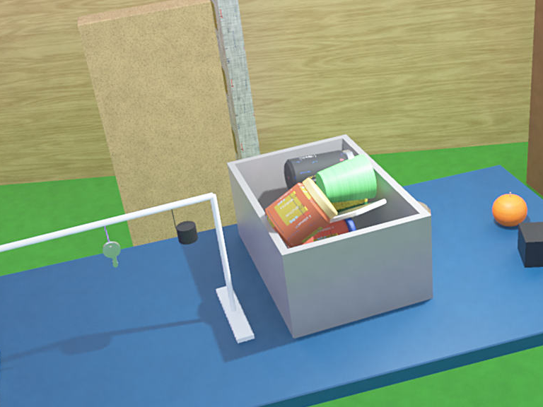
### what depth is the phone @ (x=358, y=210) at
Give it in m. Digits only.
1.24

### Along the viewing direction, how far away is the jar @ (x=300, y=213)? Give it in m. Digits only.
1.21

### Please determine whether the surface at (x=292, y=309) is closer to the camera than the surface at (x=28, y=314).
yes

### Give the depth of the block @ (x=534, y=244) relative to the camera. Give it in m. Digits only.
1.31

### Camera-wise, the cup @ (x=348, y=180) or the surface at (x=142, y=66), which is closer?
cup @ (x=348, y=180)

